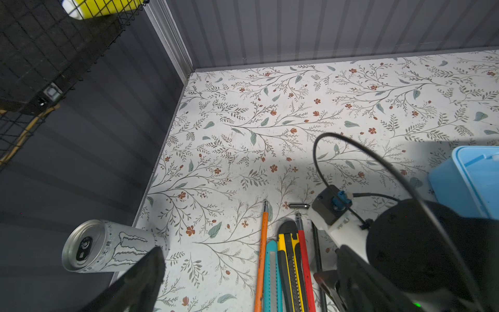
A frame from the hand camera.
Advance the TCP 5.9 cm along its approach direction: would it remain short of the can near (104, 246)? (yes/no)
yes
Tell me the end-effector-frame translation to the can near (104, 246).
17.3 cm to the left, 9.8 cm down and 8.4 cm forward
